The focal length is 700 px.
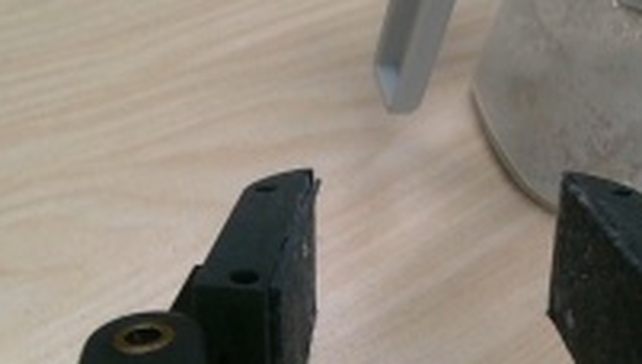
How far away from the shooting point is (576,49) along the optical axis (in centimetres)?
16.6

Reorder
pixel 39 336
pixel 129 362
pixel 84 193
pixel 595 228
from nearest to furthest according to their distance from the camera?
pixel 129 362
pixel 595 228
pixel 39 336
pixel 84 193

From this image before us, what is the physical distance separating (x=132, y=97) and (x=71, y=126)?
0.02 m

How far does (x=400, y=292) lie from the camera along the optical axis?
17.2cm

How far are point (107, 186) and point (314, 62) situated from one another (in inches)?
3.15

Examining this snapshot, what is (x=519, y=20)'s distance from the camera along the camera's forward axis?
18.3 centimetres

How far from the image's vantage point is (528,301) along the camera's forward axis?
17.3 cm

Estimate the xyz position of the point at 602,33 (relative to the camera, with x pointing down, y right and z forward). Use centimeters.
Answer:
(-3.5, 6.6, 15.9)

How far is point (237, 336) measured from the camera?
79mm

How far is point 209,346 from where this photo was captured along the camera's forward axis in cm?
7.9

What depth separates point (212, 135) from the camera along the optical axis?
0.671 ft

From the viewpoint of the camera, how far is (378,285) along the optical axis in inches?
6.81

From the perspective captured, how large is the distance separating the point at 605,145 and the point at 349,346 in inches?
3.28

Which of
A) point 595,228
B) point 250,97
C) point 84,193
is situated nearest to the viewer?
point 595,228

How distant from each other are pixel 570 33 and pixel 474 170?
0.05 meters

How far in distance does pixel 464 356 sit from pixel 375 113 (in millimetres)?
86

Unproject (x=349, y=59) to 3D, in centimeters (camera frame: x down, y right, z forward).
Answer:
(-4.1, 1.0, 23.4)

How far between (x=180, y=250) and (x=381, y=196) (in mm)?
56

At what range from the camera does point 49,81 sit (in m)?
0.21

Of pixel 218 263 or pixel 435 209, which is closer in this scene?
pixel 218 263

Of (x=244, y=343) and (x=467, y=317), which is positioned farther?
(x=467, y=317)

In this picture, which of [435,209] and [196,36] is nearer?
[435,209]

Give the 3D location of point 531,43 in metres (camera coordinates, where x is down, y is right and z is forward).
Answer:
(-0.036, 0.055, 0.177)
